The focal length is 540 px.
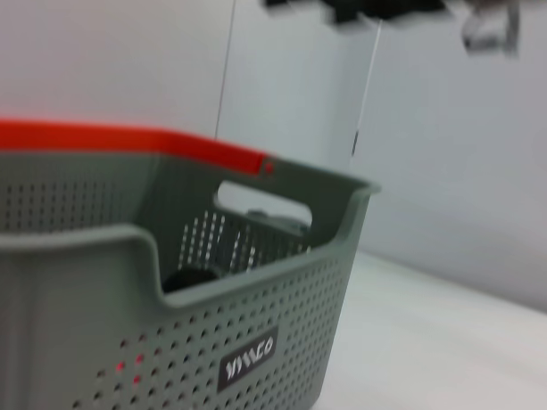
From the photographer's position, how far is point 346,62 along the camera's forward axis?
2.837 feet

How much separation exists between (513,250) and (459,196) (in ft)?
0.39

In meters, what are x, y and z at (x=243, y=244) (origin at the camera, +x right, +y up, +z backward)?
(-0.030, -0.039, -0.533)

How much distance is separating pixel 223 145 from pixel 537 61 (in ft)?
1.81

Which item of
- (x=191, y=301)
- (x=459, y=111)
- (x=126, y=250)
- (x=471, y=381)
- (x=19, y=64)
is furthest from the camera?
(x=459, y=111)

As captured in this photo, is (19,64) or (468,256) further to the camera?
(468,256)

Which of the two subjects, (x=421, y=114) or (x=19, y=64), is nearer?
(x=19, y=64)

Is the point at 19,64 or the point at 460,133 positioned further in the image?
the point at 460,133

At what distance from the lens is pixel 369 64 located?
36.65 inches

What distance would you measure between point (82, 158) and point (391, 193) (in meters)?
0.60

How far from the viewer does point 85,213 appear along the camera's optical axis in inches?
19.70

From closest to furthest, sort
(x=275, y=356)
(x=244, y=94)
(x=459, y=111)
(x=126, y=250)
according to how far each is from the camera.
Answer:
(x=126, y=250)
(x=275, y=356)
(x=244, y=94)
(x=459, y=111)

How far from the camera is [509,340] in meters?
0.69

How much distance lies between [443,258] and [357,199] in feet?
1.91

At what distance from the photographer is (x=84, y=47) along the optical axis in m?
0.47

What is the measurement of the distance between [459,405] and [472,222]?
43.8 cm

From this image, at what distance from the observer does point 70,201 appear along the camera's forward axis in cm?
48.5

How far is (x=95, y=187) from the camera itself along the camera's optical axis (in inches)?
19.79

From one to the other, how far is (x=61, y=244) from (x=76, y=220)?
12.95 inches

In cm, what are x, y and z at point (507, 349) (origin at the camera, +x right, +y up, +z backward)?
(28.2, -17.6, -66.3)

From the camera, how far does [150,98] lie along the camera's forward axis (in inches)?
21.41

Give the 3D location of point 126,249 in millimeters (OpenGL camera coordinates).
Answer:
(-57, -17, -210)

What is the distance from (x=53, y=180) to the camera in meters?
0.47
